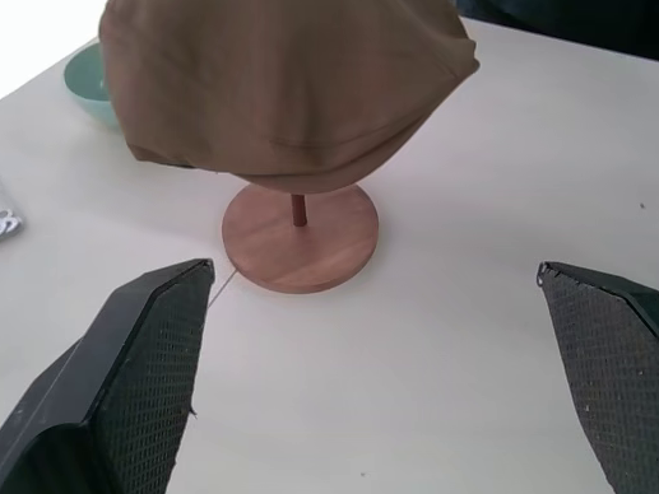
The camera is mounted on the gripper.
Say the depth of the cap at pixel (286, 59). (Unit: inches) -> 9.6 inches.
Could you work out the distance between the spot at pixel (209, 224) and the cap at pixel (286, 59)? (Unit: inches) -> 9.2 inches.
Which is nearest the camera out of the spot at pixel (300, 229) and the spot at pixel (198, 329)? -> The spot at pixel (198, 329).
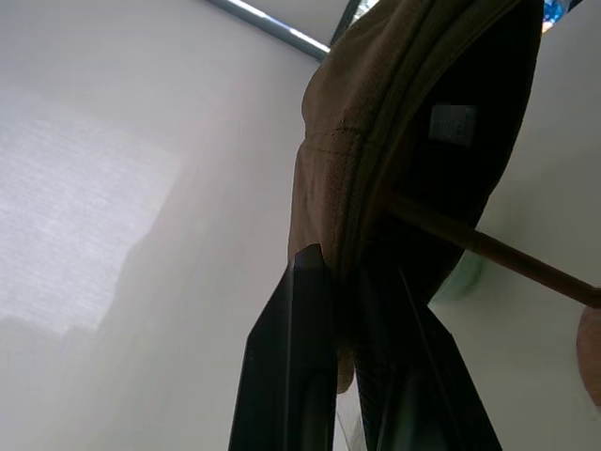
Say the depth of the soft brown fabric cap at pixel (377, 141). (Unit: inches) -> 3.0 inches.
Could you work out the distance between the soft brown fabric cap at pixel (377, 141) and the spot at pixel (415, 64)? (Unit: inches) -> 0.7 inches.
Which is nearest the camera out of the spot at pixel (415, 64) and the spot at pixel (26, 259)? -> The spot at pixel (415, 64).
